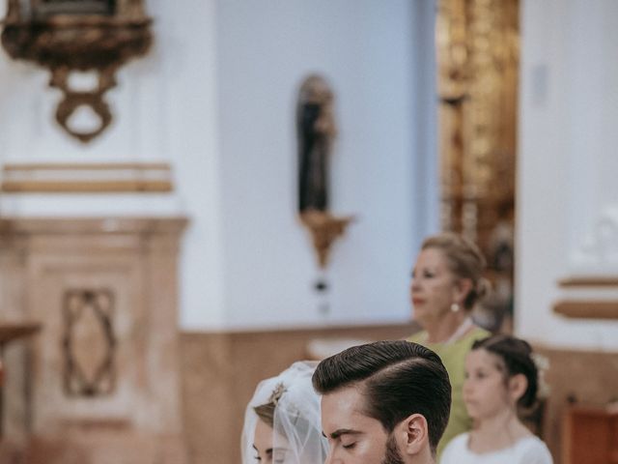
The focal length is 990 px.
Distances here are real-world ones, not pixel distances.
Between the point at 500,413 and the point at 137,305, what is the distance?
4742 millimetres

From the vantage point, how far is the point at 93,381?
290 inches

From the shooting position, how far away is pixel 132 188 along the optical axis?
290 inches

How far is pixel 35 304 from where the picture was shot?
24.0 feet

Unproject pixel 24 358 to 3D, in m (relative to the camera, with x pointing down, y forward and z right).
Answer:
(0.93, 7.34, -2.11)

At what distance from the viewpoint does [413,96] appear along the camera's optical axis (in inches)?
322

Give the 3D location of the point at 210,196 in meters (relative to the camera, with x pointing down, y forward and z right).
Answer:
(-0.26, 7.39, -0.74)

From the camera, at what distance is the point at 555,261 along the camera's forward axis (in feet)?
18.8

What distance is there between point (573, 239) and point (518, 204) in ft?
2.03

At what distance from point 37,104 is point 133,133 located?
29.5 inches

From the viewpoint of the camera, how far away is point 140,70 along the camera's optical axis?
7.43 meters

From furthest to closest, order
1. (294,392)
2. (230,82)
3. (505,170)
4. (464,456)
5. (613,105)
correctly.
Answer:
(505,170), (230,82), (613,105), (464,456), (294,392)

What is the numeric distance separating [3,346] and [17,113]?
5.67 ft

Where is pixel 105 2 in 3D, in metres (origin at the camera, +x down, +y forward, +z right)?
(-1.66, 7.19, -1.47)

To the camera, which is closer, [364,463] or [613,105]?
[364,463]

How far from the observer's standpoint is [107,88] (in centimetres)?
737

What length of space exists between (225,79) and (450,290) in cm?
430

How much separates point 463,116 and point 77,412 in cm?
595

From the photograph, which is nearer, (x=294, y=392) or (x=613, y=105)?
(x=294, y=392)

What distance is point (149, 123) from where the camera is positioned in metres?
7.43

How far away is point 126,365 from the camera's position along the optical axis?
24.2 feet

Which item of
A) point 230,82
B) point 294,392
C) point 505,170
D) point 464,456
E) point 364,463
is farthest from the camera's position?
point 505,170

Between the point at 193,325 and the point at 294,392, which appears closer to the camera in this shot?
the point at 294,392
